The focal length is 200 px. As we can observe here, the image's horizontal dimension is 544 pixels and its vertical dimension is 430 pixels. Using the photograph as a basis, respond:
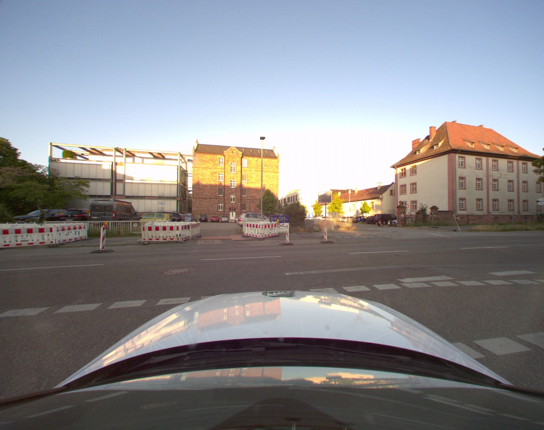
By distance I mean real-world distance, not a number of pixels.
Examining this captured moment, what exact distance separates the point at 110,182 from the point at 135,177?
5299 mm

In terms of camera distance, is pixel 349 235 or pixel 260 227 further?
pixel 349 235

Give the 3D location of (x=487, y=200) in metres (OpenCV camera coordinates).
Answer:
(34.61, -2.10, 33.25)

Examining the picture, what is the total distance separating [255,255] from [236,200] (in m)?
46.2

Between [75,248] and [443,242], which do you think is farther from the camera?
[443,242]

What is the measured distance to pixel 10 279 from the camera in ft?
15.1

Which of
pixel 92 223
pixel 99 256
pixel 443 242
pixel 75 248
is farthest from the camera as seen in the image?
pixel 92 223

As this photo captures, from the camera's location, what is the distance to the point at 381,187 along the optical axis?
4899cm

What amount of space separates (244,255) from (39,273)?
5.49 meters

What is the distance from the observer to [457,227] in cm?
2435

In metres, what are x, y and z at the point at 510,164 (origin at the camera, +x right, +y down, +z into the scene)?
(40.53, -8.46, 35.10)

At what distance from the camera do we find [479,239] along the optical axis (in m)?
12.9

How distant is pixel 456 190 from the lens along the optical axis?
3146cm

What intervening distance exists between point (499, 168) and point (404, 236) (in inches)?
1372

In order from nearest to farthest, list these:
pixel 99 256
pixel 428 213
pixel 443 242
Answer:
pixel 99 256
pixel 443 242
pixel 428 213

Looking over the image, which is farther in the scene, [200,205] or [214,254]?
[200,205]

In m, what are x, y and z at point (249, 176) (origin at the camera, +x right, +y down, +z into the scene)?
(-6.94, -9.72, 54.22)

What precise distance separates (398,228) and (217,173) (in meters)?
42.5

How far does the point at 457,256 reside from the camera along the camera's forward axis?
768 cm

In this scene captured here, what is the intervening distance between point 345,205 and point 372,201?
11.3 m

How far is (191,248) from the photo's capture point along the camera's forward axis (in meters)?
9.99

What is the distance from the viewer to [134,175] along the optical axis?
1871 inches

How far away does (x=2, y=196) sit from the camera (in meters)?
33.6
